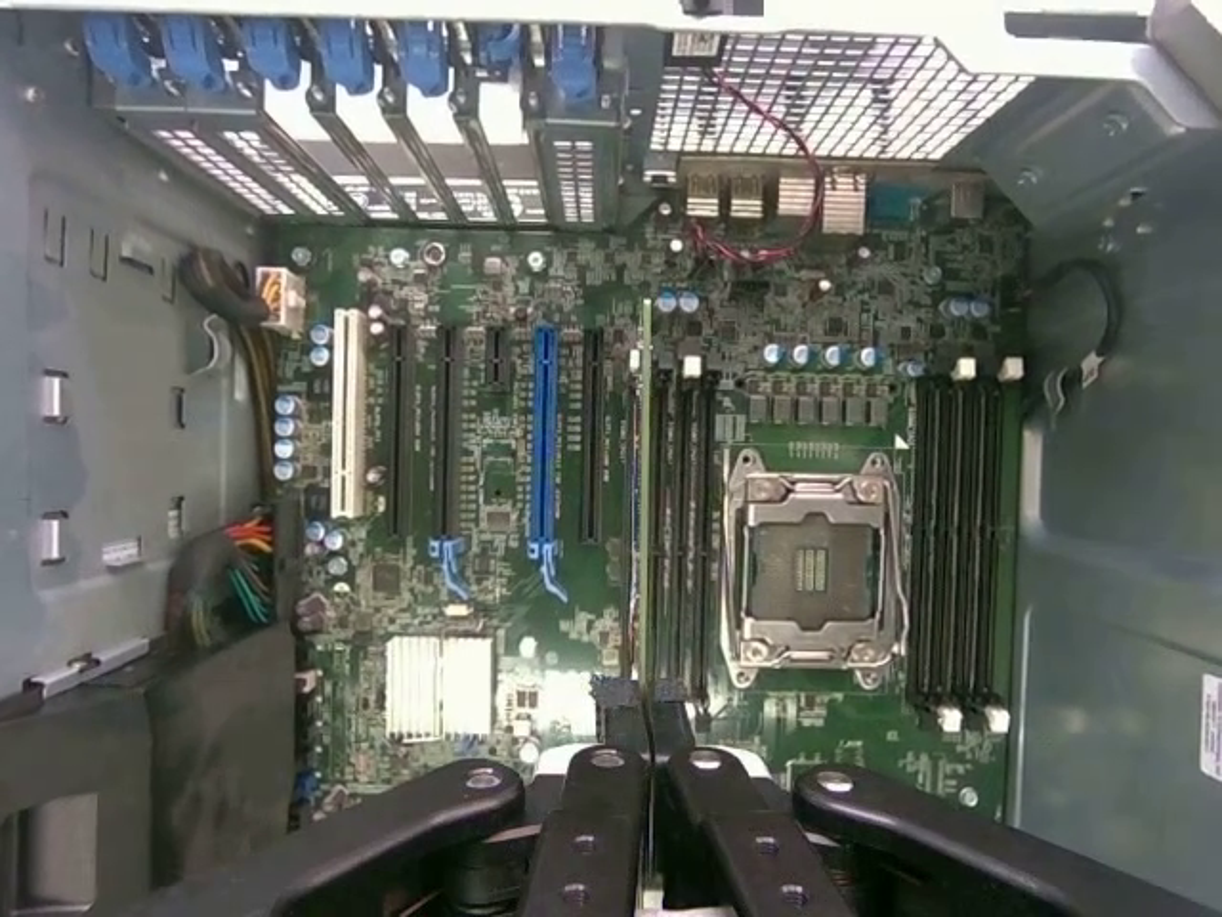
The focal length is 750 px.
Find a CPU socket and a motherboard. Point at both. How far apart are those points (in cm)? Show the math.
CPU socket: at (812, 583), depth ~ 32.3 cm
Motherboard: at (579, 459), depth ~ 32.2 cm
Gap across the image ~ 11.3 cm
Depth gap = 32.3 - 32.2 = 0.1 cm
Straight-line distance = sqrt(gap across the image**2 + depth gap**2) = sqrt(11.3**2 + 0.1**2) = 11.3 cm
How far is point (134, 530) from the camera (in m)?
0.24
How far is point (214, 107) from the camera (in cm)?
21.2
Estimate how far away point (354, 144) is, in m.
0.23
